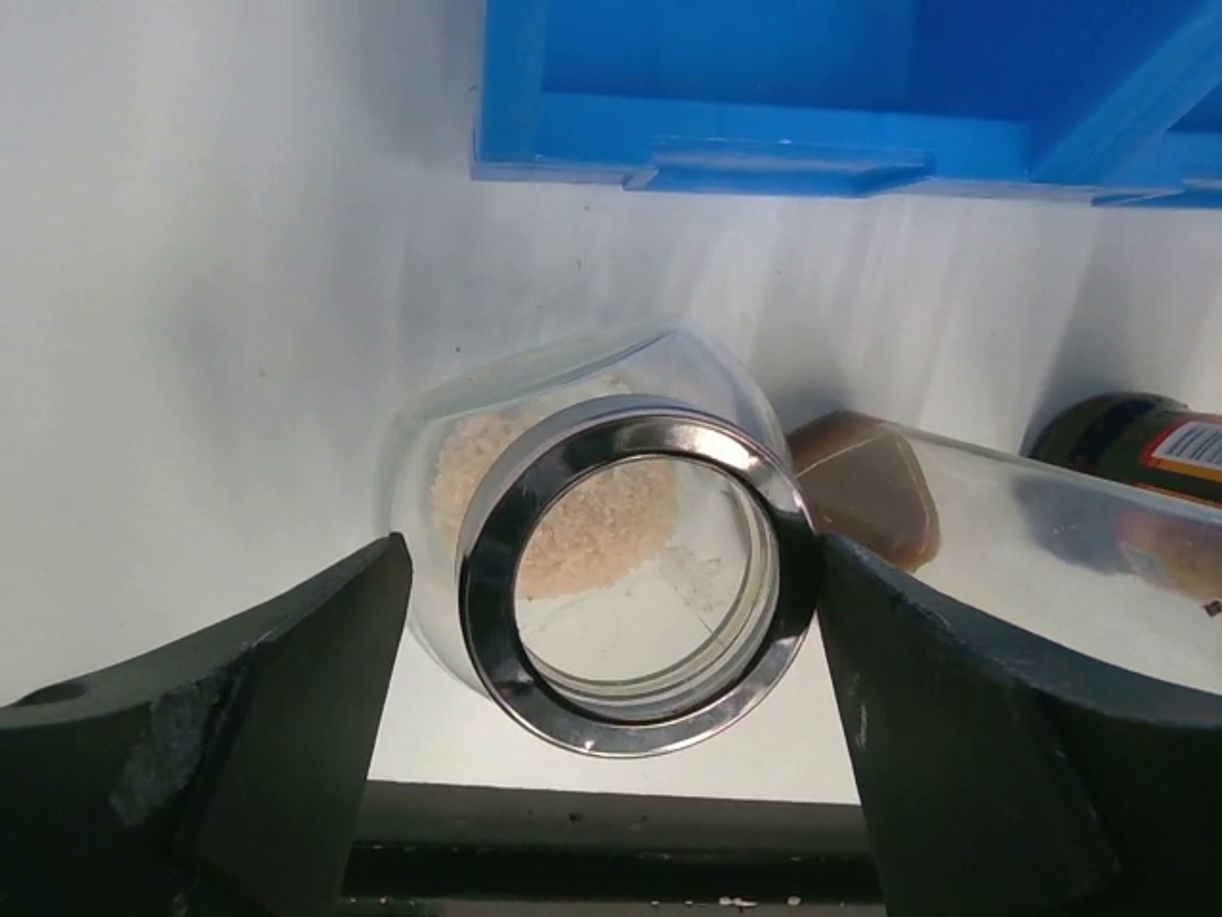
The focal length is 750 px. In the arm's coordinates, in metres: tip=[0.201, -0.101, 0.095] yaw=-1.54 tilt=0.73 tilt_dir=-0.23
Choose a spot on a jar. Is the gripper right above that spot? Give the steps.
Jar: at (545, 491)
Spot straight below the gripper: (545, 471)
Offset right in the picture ≈ -0.015 m
Offset up in the picture ≈ 0.017 m (measured parallel to the ground, though from here the point appears below the landing spot)
Picture right, in the arm's axes = (cos(yaw), sin(yaw)) = (cos(-1.54), sin(-1.54)) = (0.031, -1.000)
Picture up, in the arm's axes = (-sin(yaw), cos(yaw)) = (1.000, 0.031)
Move = offset right × picture right + offset up × picture up = -0.015 × (0.031, -1.000) + 0.017 × (1.000, 0.031) = (0.017, 0.016) m
Target = tip + move = (0.201, -0.101) + (0.017, 0.016) = (0.218, -0.085) m
Length of the move = √(0.017² + 0.016²) = 0.023 m
Lined up (within 0.02 m)? 0.023 ≥ 0.02, so no
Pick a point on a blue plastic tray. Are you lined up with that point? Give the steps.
Blue plastic tray: at (1079, 100)
Spot straight below the gripper: (545, 471)
Offset right in the picture ≈ 0.119 m
Offset up in the picture ≈ 0.097 m
Picture right, in the arm's axes = (cos(yaw), sin(yaw)) = (cos(-1.54), sin(-1.54)) = (0.031, -1.000)
Picture up, in the arm's axes = (-sin(yaw), cos(yaw)) = (1.000, 0.031)
Move = offset right × picture right + offset up × picture up = 0.119 × (0.031, -1.000) + 0.097 × (1.000, 0.031) = (0.101, -0.116) m
Target = tip + move = (0.201, -0.101) + (0.101, -0.116) = (0.302, -0.217) m
Length of the move = √(0.101² + (-0.116)²) = 0.154 m
Lined up (within 0.02 m)? 0.154 ≥ 0.02, so no
